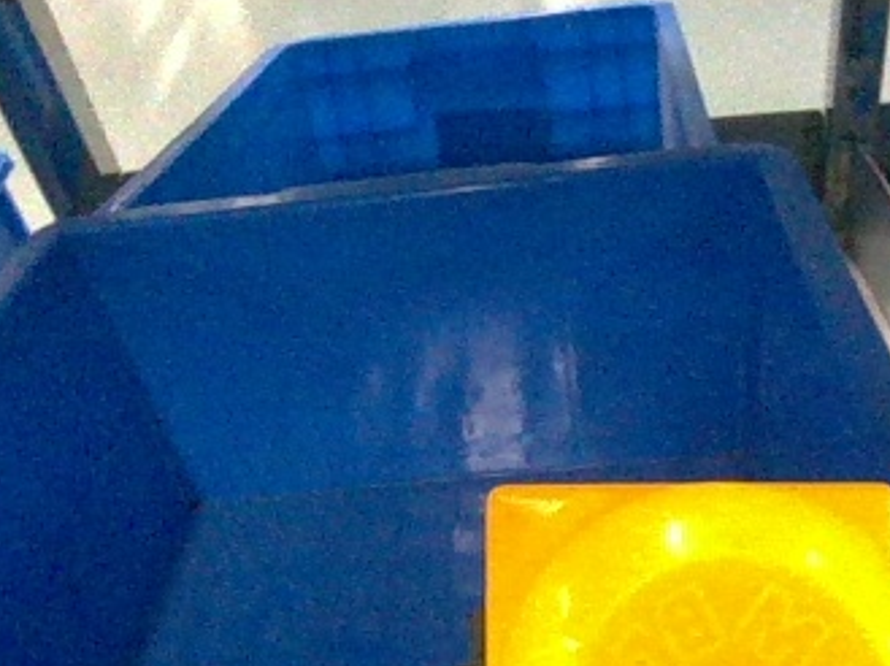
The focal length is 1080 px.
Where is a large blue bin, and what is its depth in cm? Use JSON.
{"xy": [531, 90], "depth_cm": 91.3}
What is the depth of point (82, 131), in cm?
91.4
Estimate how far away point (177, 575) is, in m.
0.56
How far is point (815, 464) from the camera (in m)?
0.40
